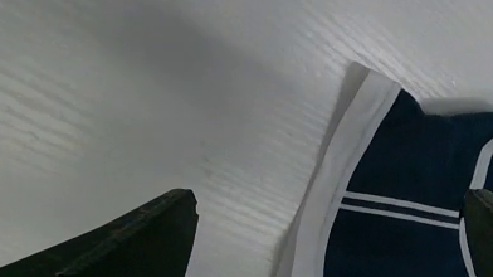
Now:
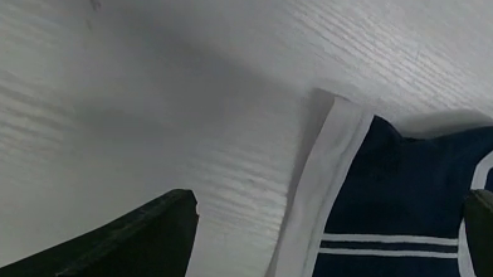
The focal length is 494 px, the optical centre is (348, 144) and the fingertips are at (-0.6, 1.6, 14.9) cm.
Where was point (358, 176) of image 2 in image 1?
[381, 142]
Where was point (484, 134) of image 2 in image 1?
[491, 118]
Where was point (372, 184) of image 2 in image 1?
[392, 151]
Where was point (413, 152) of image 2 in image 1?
[429, 127]
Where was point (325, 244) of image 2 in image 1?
[345, 201]
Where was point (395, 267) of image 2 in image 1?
[404, 230]
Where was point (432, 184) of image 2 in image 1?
[442, 157]
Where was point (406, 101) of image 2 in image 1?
[427, 83]
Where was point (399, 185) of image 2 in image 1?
[415, 154]
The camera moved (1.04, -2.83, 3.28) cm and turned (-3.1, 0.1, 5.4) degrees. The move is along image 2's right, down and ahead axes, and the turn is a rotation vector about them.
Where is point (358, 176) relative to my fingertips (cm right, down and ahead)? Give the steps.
In image 1: (381, 142)
Lens distortion: small
With the camera's turn undone = (381, 142) rotated by (3.1, -0.1, -5.4) degrees = (379, 112)
Disparity in y = 112 - 176 = -64 px
Pixels from centre = 112 - 144 = -32 px
Depth = (focal length · move down - pixels from centre · move ahead) / disparity = (494 · (-2.83) - (-32) · 3.28) / (-64) = (-1398.02 - (-104.96)) / (-64) = -1293.06 / (-64) = 20.2 cm
Right of the camera = (x - centre x) · depth / focal length = (358 - 348) · 20.2 / 494 = 0.4 cm
Down from the camera = (y - centre y) · depth / focal length = (176 - 144) · 20.2 / 494 = 1.3 cm
From the fingertips = (right, down, depth) - fingertips = (0.4, 1.3, 20.2) - (-0.6, 1.6, 14.9) = (1.0, -0.3, 5.3) cm
Between the fingers? no
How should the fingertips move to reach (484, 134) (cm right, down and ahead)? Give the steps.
In image 1: (491, 118)
Lens distortion: small
With the camera's turn undone = (491, 118) rotated by (3.1, -0.1, -5.4) degrees = (486, 78)
Disparity in y = 78 - 134 = -56 px
Pixels from centre = 78 - 144 = -66 px
Depth = (focal length · move down - pixels from centre · move ahead) / disparity = (494 · (-2.83) - (-66) · 3.28) / (-56) = (-1398.02 - (-216.48)) / (-56) = -1181.54 / (-56) = 21.1 cm
Right of the camera = (x - centre x) · depth / focal length = (484 - 348) · 21.1 / 494 = 5.8 cm
Down from the camera = (y - centre y) · depth / focal length = (134 - 144) · 21.1 / 494 = -0.4 cm
From the fingertips = (right, down, depth) - fingertips = (5.8, -0.4, 21.1) - (-0.6, 1.6, 14.9) = (6.4, -2.0, 6.2) cm
Between the fingers? no
